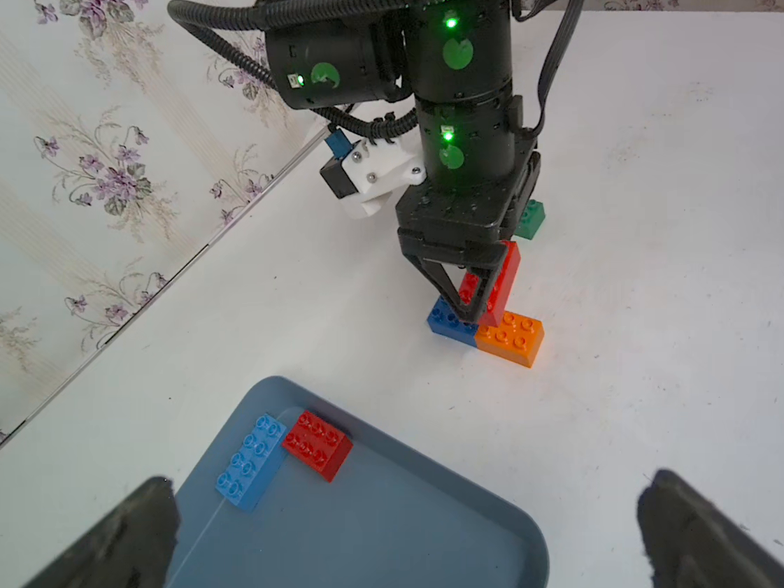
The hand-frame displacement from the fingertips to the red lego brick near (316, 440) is 78 millimetres to the left, 227 millimetres down and 205 millimetres forward.
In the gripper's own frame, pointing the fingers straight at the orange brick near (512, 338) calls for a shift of 80 millimetres to the right and 158 millimetres down.
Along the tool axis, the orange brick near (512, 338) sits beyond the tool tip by 241 millimetres.
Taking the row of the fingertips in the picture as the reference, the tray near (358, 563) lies below it.
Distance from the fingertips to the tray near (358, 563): 292 millimetres.
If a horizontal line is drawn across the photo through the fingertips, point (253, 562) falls below it.
